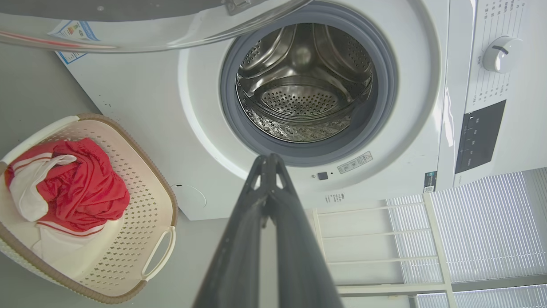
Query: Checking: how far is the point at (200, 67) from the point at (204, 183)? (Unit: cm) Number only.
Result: 30.9
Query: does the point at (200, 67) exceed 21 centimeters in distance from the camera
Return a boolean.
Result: true
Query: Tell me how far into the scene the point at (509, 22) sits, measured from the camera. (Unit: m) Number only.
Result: 0.316
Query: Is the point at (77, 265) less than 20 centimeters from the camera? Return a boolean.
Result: false
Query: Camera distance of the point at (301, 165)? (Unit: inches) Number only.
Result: 21.3
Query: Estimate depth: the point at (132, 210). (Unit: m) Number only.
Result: 0.521
